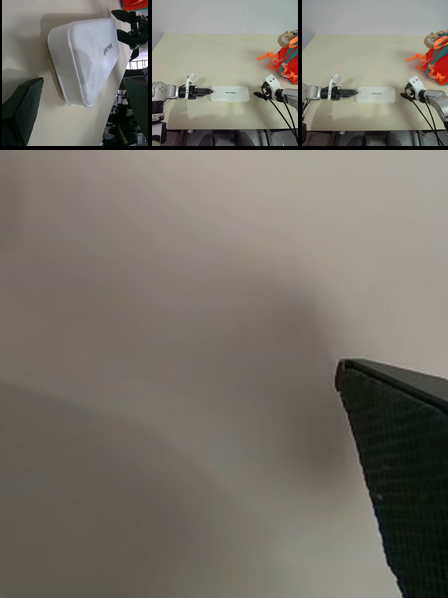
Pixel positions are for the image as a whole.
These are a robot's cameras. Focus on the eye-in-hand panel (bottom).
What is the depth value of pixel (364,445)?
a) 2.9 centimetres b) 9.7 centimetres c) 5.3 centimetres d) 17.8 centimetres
b)

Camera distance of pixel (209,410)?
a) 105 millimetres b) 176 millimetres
a)

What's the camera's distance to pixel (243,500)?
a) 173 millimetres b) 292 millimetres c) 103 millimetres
c)

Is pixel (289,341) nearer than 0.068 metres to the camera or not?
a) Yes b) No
b)

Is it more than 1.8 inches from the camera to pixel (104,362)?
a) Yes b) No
a)

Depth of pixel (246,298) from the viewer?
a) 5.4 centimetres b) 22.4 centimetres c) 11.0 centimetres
c)

